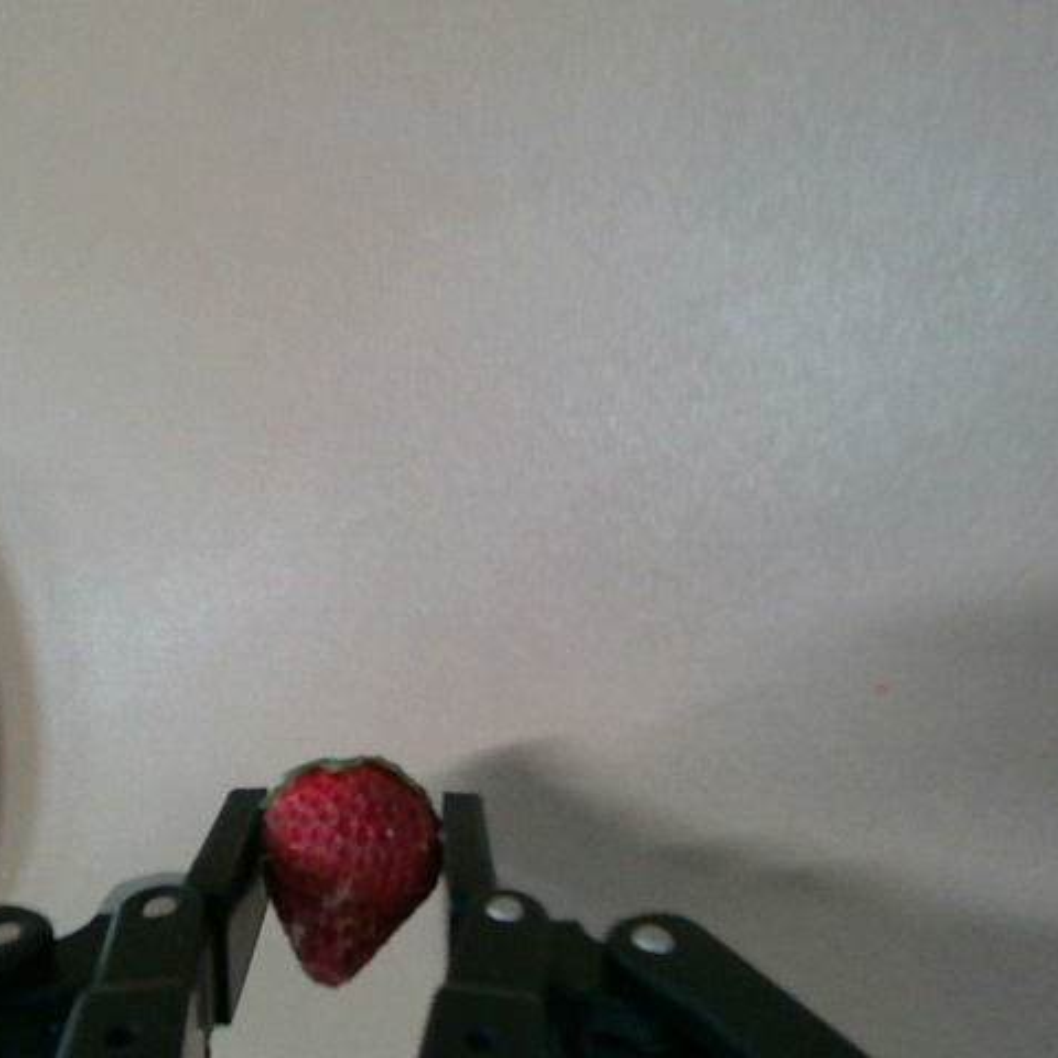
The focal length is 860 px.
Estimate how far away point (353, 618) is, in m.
0.200
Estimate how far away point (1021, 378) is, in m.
0.119
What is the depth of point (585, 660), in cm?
16.4
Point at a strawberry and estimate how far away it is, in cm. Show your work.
Location: (351, 865)
Edges: (280, 916), (414, 782)
Apparent size = sqrt((414 - 280)^2 + (916 - 782)^2) = 190 px
Real size: about 3.0 cm
Distance = focal length * real size / apparent size = 860 * 3.0 / 190 = 13.6 cm
